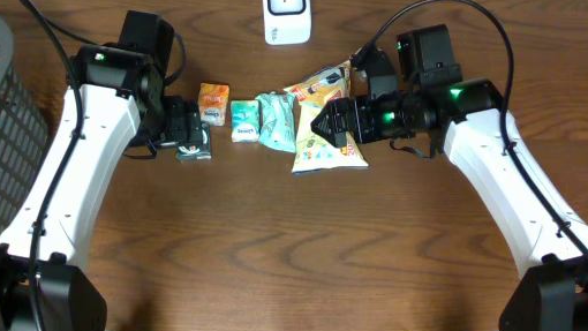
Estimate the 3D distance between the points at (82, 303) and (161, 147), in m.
0.307
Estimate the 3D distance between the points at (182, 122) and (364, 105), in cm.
24.6
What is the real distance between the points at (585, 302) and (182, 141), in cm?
48.2
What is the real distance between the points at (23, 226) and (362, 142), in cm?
43.6
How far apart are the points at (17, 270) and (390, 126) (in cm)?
47.1
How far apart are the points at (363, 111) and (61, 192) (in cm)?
41.3
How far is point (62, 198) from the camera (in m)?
0.448
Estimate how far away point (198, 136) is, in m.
0.721
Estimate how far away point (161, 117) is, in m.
0.658
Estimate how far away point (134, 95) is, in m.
0.521
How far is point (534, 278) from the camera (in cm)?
42.3
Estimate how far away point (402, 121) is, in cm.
68.5
